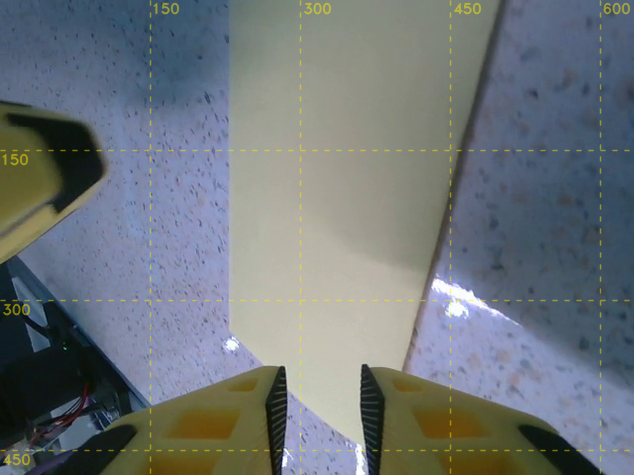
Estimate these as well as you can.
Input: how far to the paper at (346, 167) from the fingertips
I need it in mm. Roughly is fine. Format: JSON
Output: {"estimate_mm": 67}
